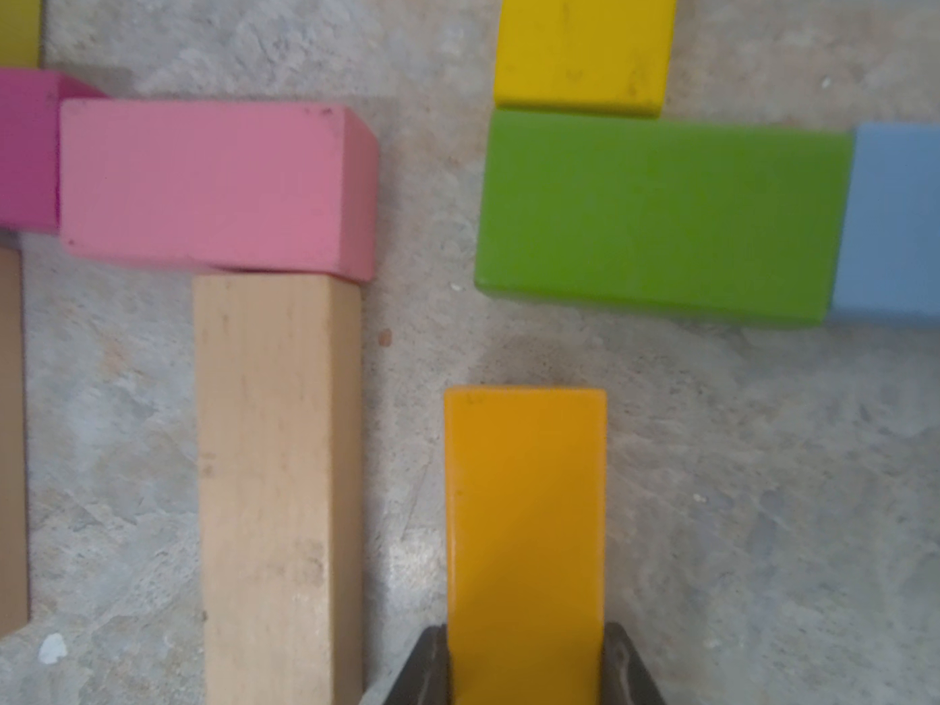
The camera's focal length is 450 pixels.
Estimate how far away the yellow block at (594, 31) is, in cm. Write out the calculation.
Actual size ≈ 3.0 cm
Edge pixels: (499, 26), (672, 36)
Size in the image = √((672 − 499)² + (36 − 26)²) = 173 px
Distance = focal length × actual size / size in the image = 450 × 3.0 / 173 = 7.8 cm
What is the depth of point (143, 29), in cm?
10.4
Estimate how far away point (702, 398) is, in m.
0.094
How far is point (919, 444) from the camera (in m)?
0.090
